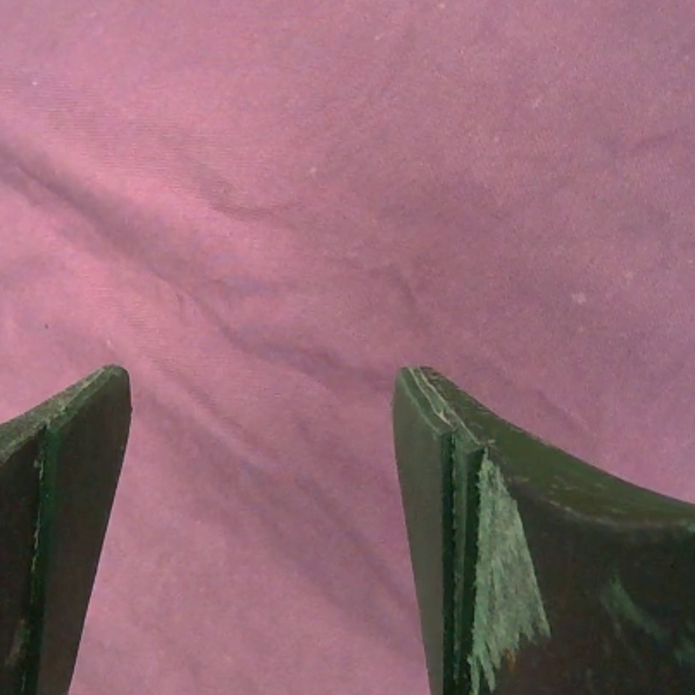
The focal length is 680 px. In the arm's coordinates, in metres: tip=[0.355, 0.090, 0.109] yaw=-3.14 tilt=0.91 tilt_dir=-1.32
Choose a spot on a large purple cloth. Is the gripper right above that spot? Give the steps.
Large purple cloth: pixel (262, 147)
Where the gripper would land: (344, 348)
Error right in the image ≈ -0.029 m
Error up in the image ≈ 0.071 m
Image right, in the arm's axes = (cos(yaw), sin(yaw)) = (cos(-3.14), sin(-3.14)) = (-1.000, -0.002)
Image up, in the arm's axes = (-sin(yaw), cos(yaw)) = (0.002, -1.000)
Move = error right · image right + error up · image up = -0.029 · (-1.000, -0.002) + 0.071 · (0.002, -1.000) = (0.029, -0.071) m
Target = tip + move = (0.355, 0.090) + (0.029, -0.071) = (0.384, 0.019) m
Length of the move = √(0.029² + (-0.071)²) = 0.077 m
Lined up (within 0.02 m)? 0.077 ≥ 0.02, so no
